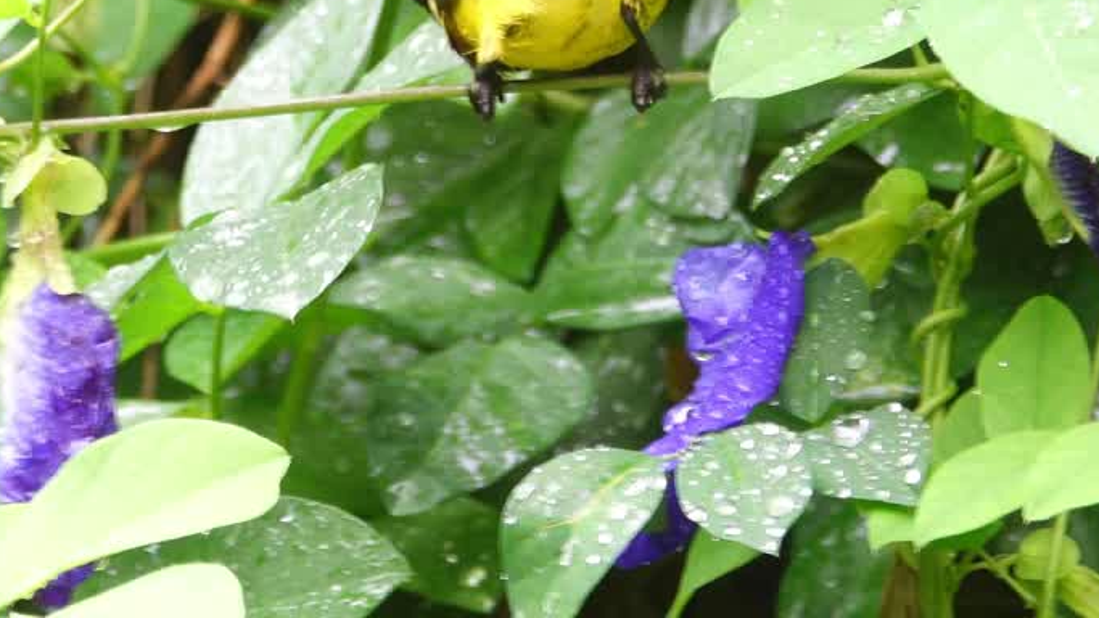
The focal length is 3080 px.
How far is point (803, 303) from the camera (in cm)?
54.5
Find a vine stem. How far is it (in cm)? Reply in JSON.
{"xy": [95, 126], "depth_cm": 52.0}
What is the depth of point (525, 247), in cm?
65.1
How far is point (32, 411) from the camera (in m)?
0.514
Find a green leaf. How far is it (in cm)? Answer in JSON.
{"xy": [135, 501], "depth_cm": 45.1}
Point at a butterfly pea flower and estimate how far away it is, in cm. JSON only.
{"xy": [726, 353], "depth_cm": 53.5}
